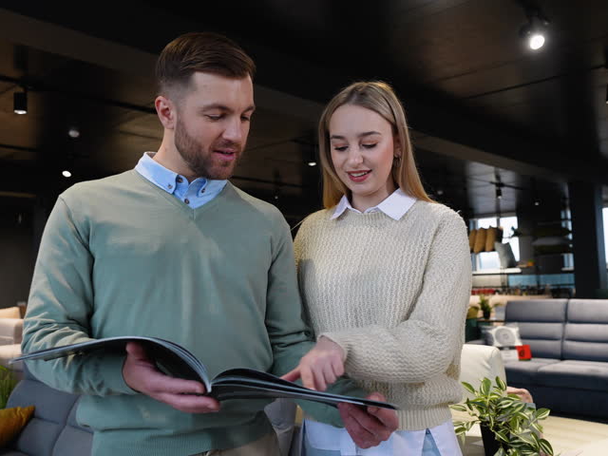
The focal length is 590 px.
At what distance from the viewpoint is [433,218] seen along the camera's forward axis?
120cm

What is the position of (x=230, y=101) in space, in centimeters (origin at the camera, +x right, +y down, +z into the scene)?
(-13, -23, 107)

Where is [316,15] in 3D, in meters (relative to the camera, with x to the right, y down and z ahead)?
(0.09, -1.43, 3.98)

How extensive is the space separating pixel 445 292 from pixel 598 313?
514 centimetres

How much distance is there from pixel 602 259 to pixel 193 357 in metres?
9.61

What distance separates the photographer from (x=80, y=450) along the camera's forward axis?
9.27 ft

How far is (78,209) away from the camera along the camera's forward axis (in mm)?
999

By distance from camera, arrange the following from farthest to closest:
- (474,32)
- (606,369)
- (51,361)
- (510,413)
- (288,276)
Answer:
(606,369), (474,32), (510,413), (288,276), (51,361)

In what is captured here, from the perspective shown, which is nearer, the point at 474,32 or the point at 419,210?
the point at 419,210

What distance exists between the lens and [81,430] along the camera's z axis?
9.74 feet

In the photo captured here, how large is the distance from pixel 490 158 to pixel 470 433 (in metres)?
4.84

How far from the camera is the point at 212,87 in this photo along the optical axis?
3.46 ft

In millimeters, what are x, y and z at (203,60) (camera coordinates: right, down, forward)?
(-176, -295, 1049)

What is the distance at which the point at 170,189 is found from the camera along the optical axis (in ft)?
3.58

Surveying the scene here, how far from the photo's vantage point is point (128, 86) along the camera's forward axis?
522cm

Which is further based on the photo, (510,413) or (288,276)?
(510,413)

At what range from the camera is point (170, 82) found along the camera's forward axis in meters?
1.08

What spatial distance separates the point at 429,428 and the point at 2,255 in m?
12.2

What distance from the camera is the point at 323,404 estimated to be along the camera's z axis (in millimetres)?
1130

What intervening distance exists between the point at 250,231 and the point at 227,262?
0.09 metres

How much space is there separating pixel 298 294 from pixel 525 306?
17.7 feet

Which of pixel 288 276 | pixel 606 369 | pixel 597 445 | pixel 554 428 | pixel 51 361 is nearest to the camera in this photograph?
pixel 51 361
